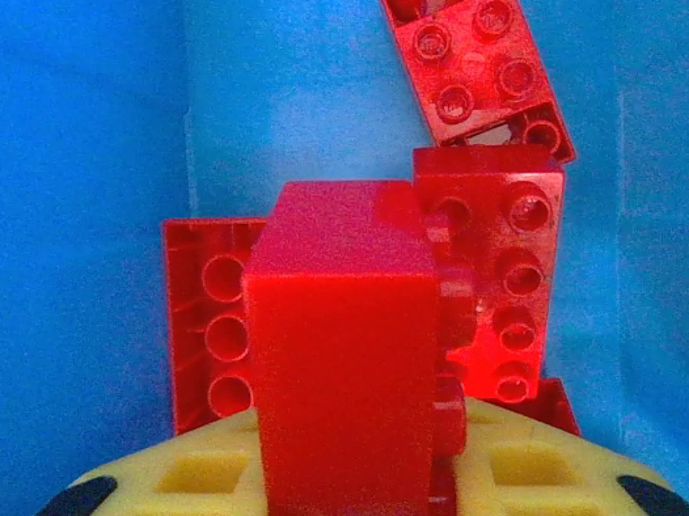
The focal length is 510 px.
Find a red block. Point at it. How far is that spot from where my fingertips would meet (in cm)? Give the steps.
Where the fingertips would meet: at (366, 422), depth ≈ 9.3 cm
Red block: at (453, 11), depth ≈ 12.7 cm
Forward = object depth − fingertip depth = 12.7 − 9.3 = 3.4 cm
Right of the fingertips ≈ 2.2 cm
Down from the fingertips ≈ -9.0 cm
Total distance = √(forward² + right² + down²) = √(3.4² + 2.2² + (-9.0)²) = 9.9 cm
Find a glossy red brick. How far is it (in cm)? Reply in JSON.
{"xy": [497, 194], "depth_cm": 10.9}
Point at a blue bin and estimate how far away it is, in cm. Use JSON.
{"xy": [147, 67], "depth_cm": 13.2}
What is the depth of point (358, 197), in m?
0.07
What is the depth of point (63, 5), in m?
0.10
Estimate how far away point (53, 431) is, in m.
0.09
